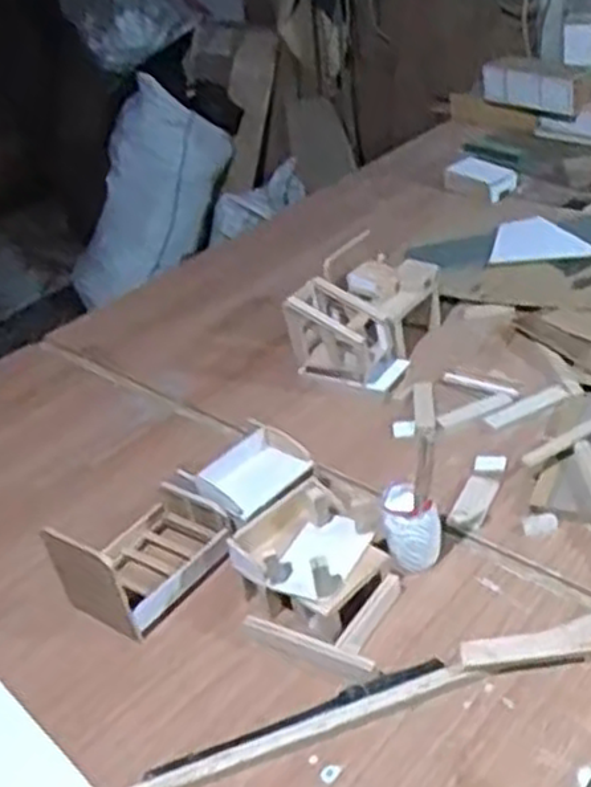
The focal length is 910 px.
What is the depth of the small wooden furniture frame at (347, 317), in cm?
142.7
